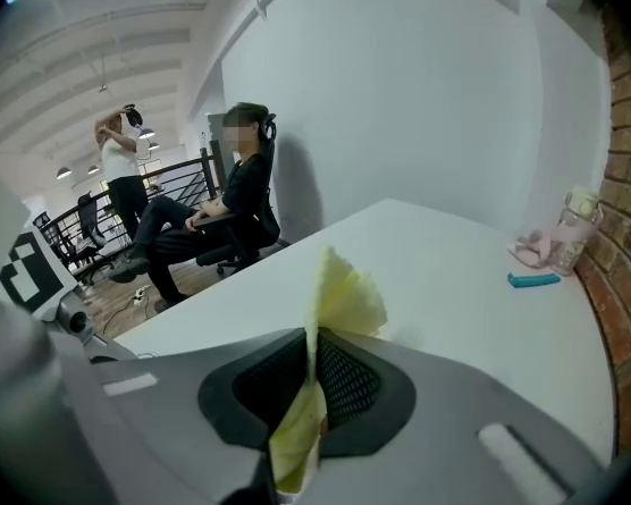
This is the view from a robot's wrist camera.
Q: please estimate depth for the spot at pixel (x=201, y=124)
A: About 109.2 in.
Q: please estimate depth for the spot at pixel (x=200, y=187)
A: About 124.2 in.
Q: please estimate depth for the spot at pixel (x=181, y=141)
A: About 119.7 in.
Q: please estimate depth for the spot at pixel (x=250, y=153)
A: About 32.8 in.
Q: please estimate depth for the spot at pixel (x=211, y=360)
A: About 2.3 in.
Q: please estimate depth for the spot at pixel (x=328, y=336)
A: About 3.7 in.
